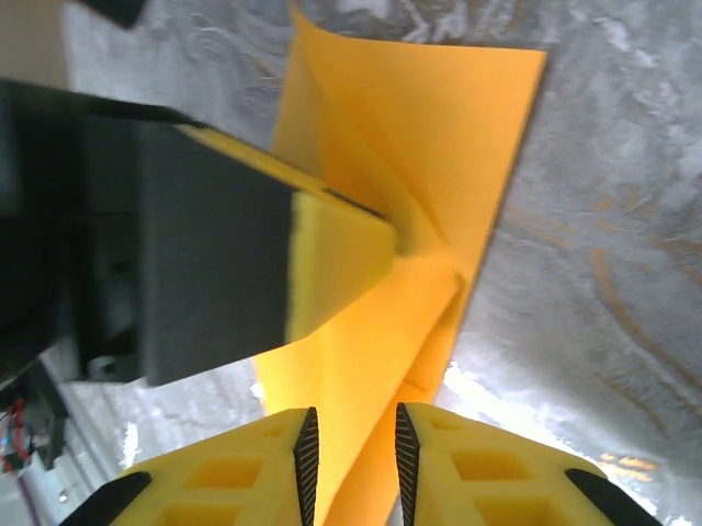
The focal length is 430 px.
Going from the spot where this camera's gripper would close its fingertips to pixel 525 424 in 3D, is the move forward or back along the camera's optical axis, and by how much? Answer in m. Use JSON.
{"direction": "forward", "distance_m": 0.020}

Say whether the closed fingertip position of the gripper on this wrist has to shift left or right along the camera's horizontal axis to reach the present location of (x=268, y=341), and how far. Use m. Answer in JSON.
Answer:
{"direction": "left", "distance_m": 0.021}

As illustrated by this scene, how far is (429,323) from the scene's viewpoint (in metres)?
0.127

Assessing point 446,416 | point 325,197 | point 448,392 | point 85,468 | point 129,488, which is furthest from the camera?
point 85,468

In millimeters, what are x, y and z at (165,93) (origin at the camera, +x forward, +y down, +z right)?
(214, -86, -94)

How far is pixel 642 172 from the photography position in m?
0.093

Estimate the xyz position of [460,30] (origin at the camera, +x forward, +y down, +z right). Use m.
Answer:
(0.117, -0.064, 0.029)

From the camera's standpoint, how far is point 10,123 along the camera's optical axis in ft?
0.239

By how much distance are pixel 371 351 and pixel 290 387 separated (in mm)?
45

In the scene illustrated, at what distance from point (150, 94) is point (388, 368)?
19.0cm

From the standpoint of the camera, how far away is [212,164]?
87 millimetres

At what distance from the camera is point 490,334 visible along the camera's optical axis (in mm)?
117

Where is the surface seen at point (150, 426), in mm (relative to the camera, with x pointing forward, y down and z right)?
(251, 97, -119)

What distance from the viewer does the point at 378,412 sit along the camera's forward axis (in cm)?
14.0

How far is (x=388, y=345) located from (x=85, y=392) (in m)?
0.284

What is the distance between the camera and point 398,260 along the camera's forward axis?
13.2 cm

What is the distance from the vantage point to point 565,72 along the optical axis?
0.332 feet

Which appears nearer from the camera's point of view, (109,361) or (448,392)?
(109,361)

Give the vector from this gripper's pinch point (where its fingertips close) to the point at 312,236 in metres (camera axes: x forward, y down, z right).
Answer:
(0.002, -0.041, -0.010)

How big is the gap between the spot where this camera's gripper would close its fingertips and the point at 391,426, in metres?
0.050

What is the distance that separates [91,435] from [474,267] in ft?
1.065

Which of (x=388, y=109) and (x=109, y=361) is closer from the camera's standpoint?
(x=109, y=361)

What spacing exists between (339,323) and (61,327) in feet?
0.261

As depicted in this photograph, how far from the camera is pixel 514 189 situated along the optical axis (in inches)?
4.35

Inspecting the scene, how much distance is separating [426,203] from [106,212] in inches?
3.24

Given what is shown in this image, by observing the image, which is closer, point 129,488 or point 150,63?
point 129,488

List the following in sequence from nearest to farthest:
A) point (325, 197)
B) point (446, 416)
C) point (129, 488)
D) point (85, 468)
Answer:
point (129, 488), point (446, 416), point (325, 197), point (85, 468)
